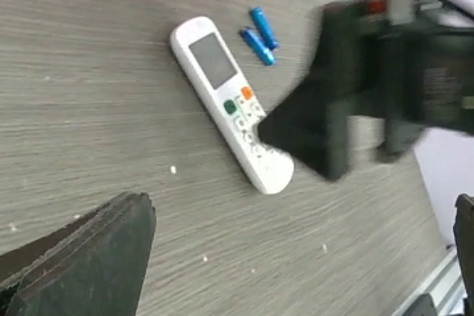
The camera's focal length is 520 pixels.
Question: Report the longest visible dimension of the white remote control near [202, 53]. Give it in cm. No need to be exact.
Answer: 15 cm

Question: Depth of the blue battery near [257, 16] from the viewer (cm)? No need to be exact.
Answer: 48 cm

